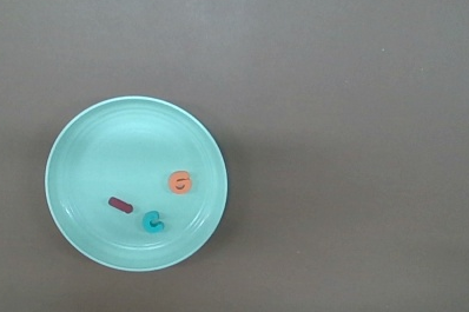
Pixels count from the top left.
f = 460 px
Width-wise, the plate near [119, 152] comes in at 19.8 centimetres.
